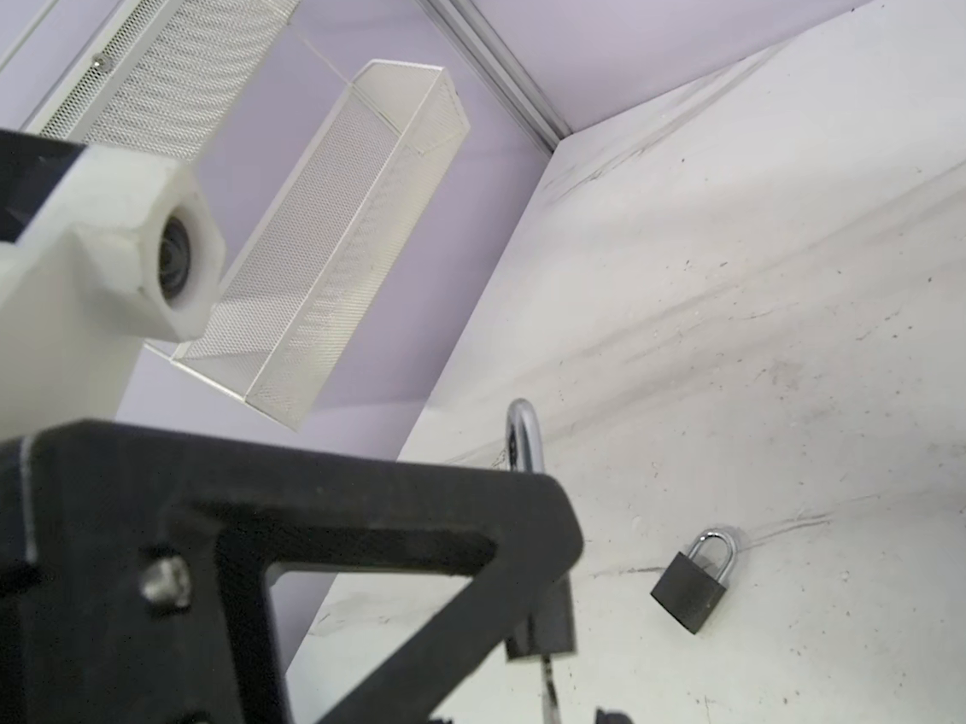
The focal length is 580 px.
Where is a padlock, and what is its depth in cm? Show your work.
Pixel: (689, 590)
Edge pixels: (671, 616), (728, 532)
Apparent size = √((728 − 671)² + (616 − 532)²) = 102 px
True size ≈ 5.3 cm
Distance = focal length × true size ÷ apparent size = 580 × 5.3 ÷ 102 = 30.1 cm
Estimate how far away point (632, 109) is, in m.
0.637
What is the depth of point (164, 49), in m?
0.421
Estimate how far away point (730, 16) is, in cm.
53.3
